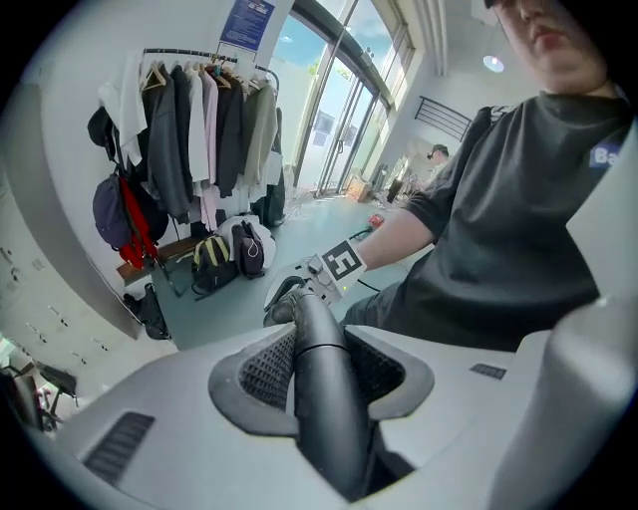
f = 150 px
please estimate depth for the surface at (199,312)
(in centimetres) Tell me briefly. The range from the camera to the surface at (199,312) is 91.2 centimetres.
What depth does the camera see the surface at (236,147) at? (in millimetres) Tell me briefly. The range from the camera to the surface at (236,147) is 692 millimetres.
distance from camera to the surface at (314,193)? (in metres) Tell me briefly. From where the picture was taken, the surface at (314,193) is about 2.924 metres away.
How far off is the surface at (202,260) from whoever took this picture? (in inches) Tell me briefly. The surface at (202,260) sits 36.3 inches from the camera.
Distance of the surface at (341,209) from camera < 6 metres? yes
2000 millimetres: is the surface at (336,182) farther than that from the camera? yes
